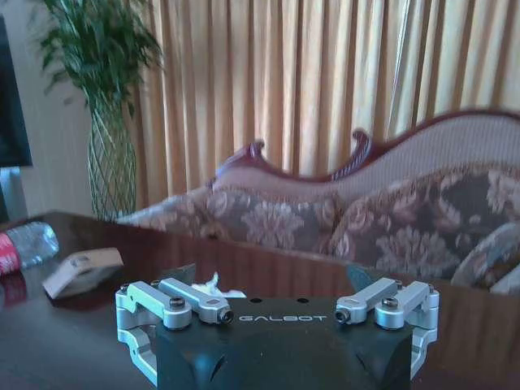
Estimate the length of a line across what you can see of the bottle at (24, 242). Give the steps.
Real span ≈ 7.0 cm
Endpoints: (19, 227), (31, 265)
Apparent span = √((31 − 19)² + (265 − 227)²) = 40 px
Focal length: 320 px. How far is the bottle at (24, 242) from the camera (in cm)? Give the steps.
Depth = focal length × real span ÷ apparent span = 320 × 7.0 ÷ 40 = 56.0 cm
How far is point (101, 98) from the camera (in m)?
2.003
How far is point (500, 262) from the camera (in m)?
0.917
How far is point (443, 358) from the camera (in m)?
0.335
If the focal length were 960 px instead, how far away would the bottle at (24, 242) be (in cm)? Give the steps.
Depth = focal length × real span ÷ apparent span = 960 × 7.0 ÷ 40 = 168.0 cm
